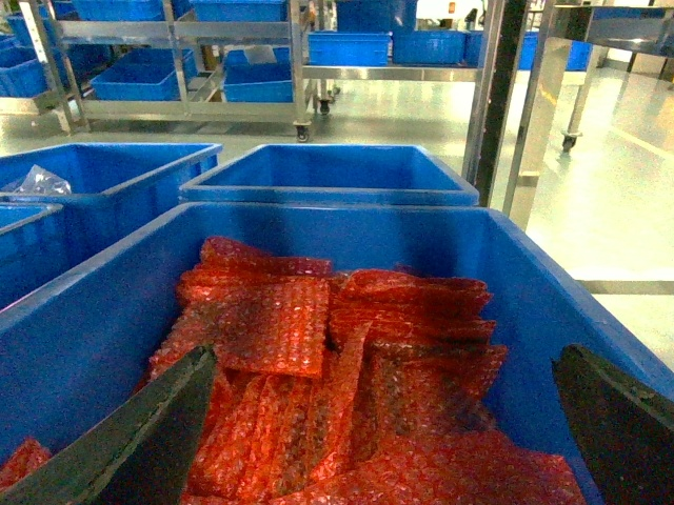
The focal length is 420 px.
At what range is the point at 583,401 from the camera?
90mm

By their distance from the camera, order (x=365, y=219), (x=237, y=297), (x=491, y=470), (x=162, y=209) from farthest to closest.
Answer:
1. (x=162, y=209)
2. (x=365, y=219)
3. (x=237, y=297)
4. (x=491, y=470)

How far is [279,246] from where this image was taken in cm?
48.1

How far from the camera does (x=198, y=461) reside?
9.31 inches

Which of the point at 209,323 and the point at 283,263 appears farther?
the point at 283,263

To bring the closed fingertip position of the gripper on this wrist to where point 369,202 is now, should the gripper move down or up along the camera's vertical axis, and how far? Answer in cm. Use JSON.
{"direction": "up", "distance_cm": 9.0}

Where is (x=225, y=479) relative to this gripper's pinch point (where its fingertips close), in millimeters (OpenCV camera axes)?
(-73, 96, 129)

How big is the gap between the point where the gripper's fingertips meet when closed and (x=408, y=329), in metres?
0.273

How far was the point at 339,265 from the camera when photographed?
48.7 cm

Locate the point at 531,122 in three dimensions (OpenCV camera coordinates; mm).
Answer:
(300, -223, 673)

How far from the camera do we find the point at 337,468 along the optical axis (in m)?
0.231

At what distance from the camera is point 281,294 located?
0.390m

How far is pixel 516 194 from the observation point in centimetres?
72.8

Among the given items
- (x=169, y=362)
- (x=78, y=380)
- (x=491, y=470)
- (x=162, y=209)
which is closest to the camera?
(x=491, y=470)

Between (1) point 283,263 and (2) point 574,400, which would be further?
(1) point 283,263

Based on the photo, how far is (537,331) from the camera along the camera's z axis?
0.302 m

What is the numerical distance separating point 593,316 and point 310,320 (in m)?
0.206

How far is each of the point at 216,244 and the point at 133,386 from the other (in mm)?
162

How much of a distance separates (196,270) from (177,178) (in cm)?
35.3

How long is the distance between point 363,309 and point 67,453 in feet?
1.064

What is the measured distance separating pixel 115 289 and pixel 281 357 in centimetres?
13.6

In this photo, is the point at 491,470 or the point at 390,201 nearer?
the point at 491,470

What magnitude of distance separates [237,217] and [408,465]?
0.329 meters

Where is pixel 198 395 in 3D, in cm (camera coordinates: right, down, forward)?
(-3.1, 2.9, 9.0)

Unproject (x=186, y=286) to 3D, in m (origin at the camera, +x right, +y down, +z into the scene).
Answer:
(-0.154, 0.025, 0.417)

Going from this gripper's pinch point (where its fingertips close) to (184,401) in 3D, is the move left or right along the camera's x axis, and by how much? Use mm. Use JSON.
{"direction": "left", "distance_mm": 40}

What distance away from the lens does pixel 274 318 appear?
0.364m
